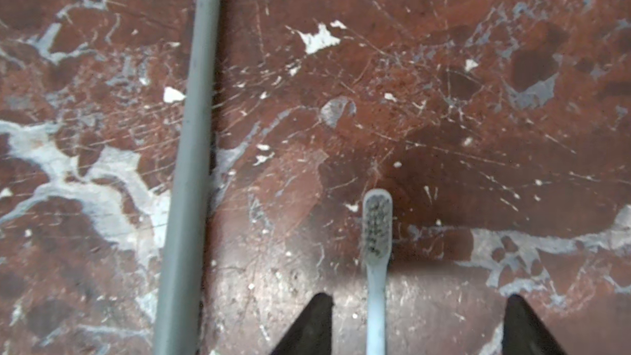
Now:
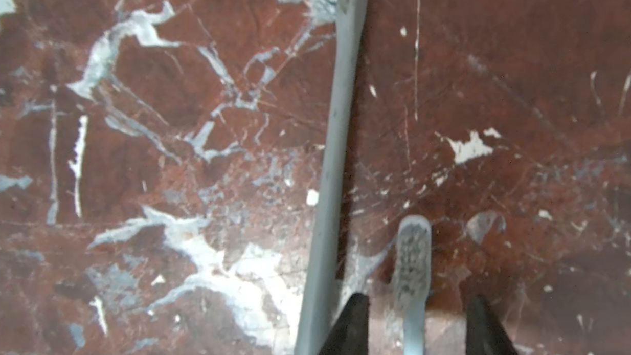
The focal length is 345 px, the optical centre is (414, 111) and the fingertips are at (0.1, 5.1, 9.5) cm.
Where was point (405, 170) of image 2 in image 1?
[260, 63]
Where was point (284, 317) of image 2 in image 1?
[147, 218]
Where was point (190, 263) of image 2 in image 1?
[41, 172]
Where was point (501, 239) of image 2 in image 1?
[353, 122]
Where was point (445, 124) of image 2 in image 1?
[295, 18]
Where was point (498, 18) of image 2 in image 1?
out of view
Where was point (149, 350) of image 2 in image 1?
out of view
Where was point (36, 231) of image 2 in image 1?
out of view
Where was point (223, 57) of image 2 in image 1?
out of view
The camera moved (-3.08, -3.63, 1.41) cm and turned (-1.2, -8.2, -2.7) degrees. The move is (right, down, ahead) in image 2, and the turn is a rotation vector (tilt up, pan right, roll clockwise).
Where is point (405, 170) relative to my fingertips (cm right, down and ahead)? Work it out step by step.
Same point in image 1: (260, 63)
Lens distortion: small
Without the rotation = (260, 63) rotated by (1.2, 8.2, 2.7) degrees = (318, 52)
Parallax in y = 52 - 170 = -118 px
Pixels from centre = 52 - 111 = -59 px
Depth = (focal length × move down - pixels from centre × move ahead) / parallax = (345 × (-3.63) - (-59) × 1.41) / (-118) = (-1252.35 - (-83.19)) / (-118) = -1169.16 / (-118) = 9.9 cm
Right of the camera = (x - centre x) × depth / focal length = (405 - 414) × 9.9 / 345 = -0.3 cm
Down from the camera = (y - centre y) × depth / focal length = (170 - 111) × 9.9 / 345 = 1.7 cm
Offset = (right, down, depth) - fingertips = (-0.3, 1.7, 9.9) - (0.1, 5.1, 9.5) = (-0.4, -3.4, 0.4) cm
Between the fingers? no
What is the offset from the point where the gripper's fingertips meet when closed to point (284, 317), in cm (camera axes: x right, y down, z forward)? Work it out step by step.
Same point in image 1: (147, 218)
Lens distortion: small
Without the rotation = (147, 218) rotated by (1.2, 8.2, 2.7) degrees = (216, 190)
Parallax in y = 190 - 317 = -127 px
Pixels from centre = 190 - 111 = 79 px
Depth = (focal length × move down - pixels from centre × move ahead) / parallax = (345 × (-3.63) - 79 × 1.41) / (-127) = (-1252.35 - 111.39) / (-127) = -1363.74 / (-127) = 10.7 cm
Right of the camera ≈ -4.0 cm
Down from the camera ≈ 6.0 cm
Offset = (right, down, depth) - fingertips = (-4.0, 6.0, 10.7) - (0.1, 5.1, 9.5) = (-4.1, 0.9, 1.2) cm
Between the fingers? maybe
